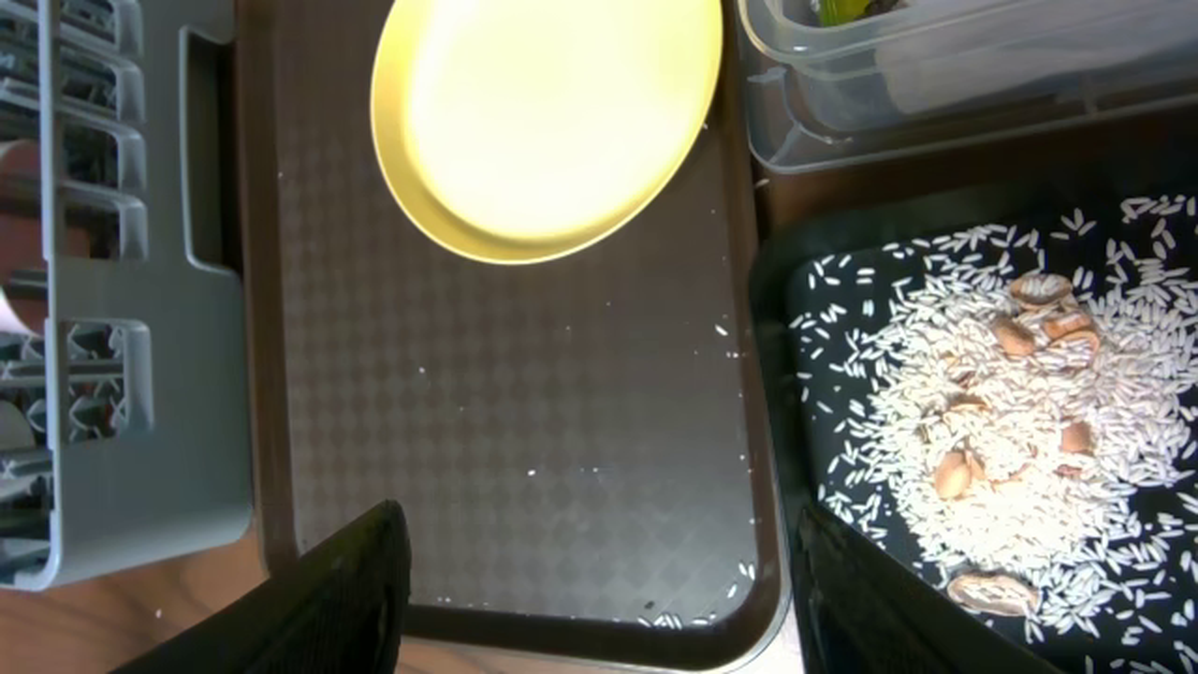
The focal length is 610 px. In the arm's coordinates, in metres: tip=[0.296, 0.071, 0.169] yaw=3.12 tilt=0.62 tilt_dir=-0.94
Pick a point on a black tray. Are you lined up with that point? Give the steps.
Black tray: pixel (880, 624)
Where the gripper would land, going straight down: (758, 437)
Error right in the image: about 0.041 m
Error up in the image: about 0.002 m
Image right, in the arm's axes = (cos(yaw), sin(yaw)) = (cos(3.12), sin(3.12)) = (-1.000, 0.022)
Image up, in the arm's axes = (-sin(yaw), cos(yaw)) = (-0.022, -1.000)
Move = error right * image right + error up * image up = 0.041 * (-1.000, 0.022) + 0.002 * (-0.022, -1.000) = (-0.041, -0.001) m
Goal = tip + move = (0.296, 0.071) + (-0.041, -0.001) = (0.255, 0.070) m
Distance to move = sqrt((-0.041)^2 + (-0.001)^2) = 0.041 m
Lined up (within 0.02 m)? 0.041 >= 0.02, so no
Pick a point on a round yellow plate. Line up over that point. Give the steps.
Round yellow plate: pixel (543, 94)
Where the gripper would land, going straight down: (758, 437)
Error right in the image: about -0.102 m
Error up in the image: about 0.163 m
Image right, in the arm's axes = (cos(yaw), sin(yaw)) = (cos(3.12), sin(3.12)) = (-1.000, 0.022)
Image up, in the arm's axes = (-sin(yaw), cos(yaw)) = (-0.022, -1.000)
Move = error right * image right + error up * image up = -0.102 * (-1.000, 0.022) + 0.163 * (-0.022, -1.000) = (0.098, -0.165) m
Goal = tip + move = (0.296, 0.071) + (0.098, -0.165) = (0.394, -0.094) m
Distance to move = sqrt(0.098^2 + (-0.165)^2) = 0.192 m
Lined up already (within 0.02 m)? 0.192 >= 0.02, so no
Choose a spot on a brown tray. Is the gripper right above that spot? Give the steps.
Brown tray: pixel (455, 373)
Where the gripper would land, going straight down: (758, 437)
Error right in the image: about -0.155 m
Error up in the image: about 0.025 m
Image right, in the arm's axes = (cos(yaw), sin(yaw)) = (cos(3.12), sin(3.12)) = (-1.000, 0.022)
Image up, in the arm's axes = (-sin(yaw), cos(yaw)) = (-0.022, -1.000)
Move = error right * image right + error up * image up = -0.155 * (-1.000, 0.022) + 0.025 * (-0.022, -1.000) = (0.154, -0.028) m
Goal = tip + move = (0.296, 0.071) + (0.154, -0.028) = (0.450, 0.043) m
Distance to move = sqrt(0.154^2 + (-0.028)^2) = 0.157 m
Lined up (within 0.02 m)? 0.157 >= 0.02, so no
